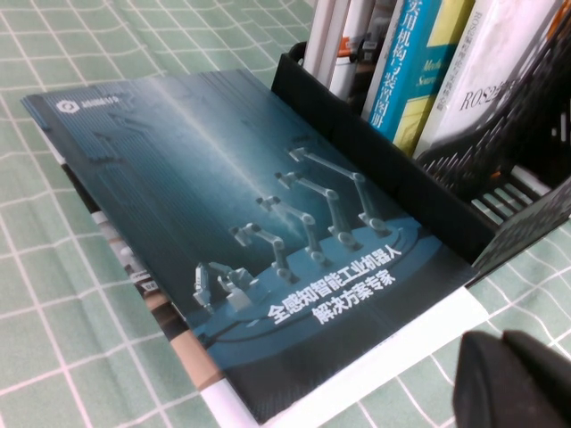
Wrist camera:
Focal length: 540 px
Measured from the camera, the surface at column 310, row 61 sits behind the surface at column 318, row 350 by 18.0 cm.
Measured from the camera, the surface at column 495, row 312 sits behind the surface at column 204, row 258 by 11.8 cm.
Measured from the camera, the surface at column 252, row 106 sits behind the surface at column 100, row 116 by 7.3 cm.
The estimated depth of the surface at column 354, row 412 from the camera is 35.8 cm.
